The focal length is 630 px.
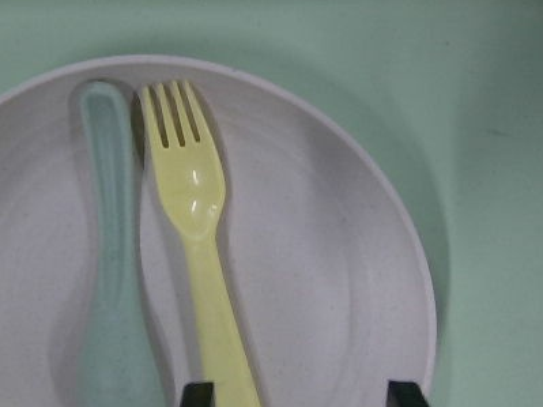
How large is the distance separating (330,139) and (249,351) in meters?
0.093

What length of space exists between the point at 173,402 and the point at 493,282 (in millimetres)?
136

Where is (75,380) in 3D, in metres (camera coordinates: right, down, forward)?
(-0.078, 0.071, 0.252)

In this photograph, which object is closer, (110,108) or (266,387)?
(110,108)

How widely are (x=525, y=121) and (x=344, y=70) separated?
0.072 meters

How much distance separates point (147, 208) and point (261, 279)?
5.2 cm

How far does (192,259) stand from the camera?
0.773ft

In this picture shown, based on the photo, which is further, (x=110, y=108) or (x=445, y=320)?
(x=445, y=320)

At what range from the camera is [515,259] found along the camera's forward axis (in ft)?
0.820

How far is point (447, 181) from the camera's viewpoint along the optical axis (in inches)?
9.62

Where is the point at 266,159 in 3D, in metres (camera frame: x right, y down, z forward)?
(-0.002, -0.016, 0.236)

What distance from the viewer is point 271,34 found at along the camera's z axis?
0.766 ft

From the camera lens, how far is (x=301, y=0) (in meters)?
0.232

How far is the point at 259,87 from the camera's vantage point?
0.690 feet

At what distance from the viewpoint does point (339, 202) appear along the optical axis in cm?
23.6

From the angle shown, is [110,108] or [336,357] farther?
[336,357]

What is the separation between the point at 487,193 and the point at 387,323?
0.064 metres

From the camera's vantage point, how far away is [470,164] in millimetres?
244

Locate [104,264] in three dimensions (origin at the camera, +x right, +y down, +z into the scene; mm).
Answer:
(-64, 23, 239)

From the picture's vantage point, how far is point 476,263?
0.820ft

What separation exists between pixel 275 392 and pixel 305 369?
0.051ft
